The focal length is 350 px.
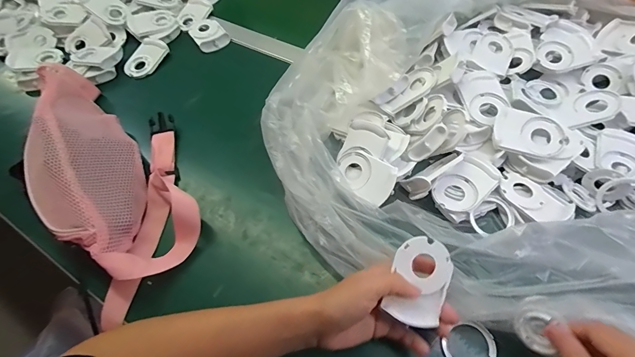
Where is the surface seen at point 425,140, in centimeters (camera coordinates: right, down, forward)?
(13.6, -4.8, 43.6)

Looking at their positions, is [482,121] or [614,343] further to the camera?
[482,121]

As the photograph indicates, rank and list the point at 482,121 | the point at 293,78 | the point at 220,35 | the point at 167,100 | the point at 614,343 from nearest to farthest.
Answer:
1. the point at 614,343
2. the point at 482,121
3. the point at 293,78
4. the point at 167,100
5. the point at 220,35

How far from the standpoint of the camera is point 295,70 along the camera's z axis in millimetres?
518

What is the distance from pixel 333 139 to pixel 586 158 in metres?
0.32

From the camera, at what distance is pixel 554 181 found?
437 mm

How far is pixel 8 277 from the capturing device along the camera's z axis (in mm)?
1502

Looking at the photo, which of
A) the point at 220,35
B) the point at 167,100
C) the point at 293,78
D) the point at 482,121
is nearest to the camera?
the point at 482,121

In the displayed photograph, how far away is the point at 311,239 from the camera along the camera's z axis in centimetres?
40.3

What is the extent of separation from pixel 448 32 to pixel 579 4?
24.7 cm

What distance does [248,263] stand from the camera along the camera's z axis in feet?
1.35

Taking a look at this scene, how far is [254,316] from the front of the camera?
1.026 ft

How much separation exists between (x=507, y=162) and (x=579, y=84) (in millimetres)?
201

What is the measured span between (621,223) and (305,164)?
33.1 centimetres

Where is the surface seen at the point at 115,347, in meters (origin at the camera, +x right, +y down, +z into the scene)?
(-0.180, 0.151, 0.308)

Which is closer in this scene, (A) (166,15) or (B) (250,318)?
(B) (250,318)

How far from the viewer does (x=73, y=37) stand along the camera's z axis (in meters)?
0.66

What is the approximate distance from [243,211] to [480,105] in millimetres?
349

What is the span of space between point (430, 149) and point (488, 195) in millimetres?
88

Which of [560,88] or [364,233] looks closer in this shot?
[364,233]

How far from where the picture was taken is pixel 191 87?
0.59 m

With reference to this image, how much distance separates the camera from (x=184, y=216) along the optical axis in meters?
0.41

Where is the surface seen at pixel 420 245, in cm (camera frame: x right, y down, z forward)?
(9.9, 6.4, 33.2)
